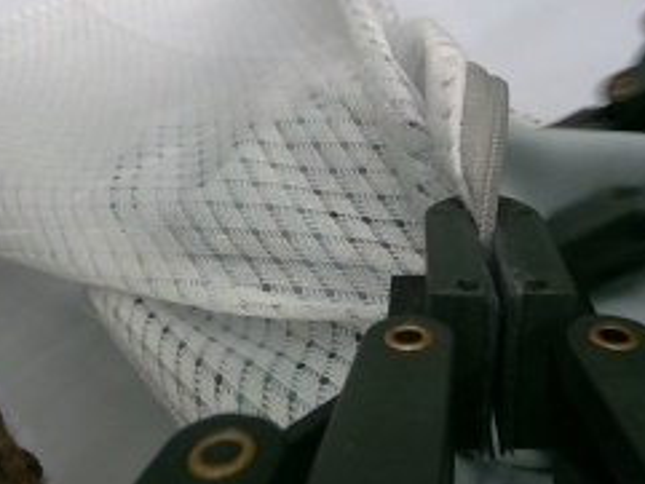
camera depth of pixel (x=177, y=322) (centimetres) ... 17
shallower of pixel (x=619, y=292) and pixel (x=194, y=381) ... pixel (x=619, y=292)
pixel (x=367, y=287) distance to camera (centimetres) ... 14
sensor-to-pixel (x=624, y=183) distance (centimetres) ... 12
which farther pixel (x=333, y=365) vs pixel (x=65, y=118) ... pixel (x=65, y=118)
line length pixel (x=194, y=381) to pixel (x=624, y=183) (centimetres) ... 11
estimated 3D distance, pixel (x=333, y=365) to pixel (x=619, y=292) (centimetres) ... 7
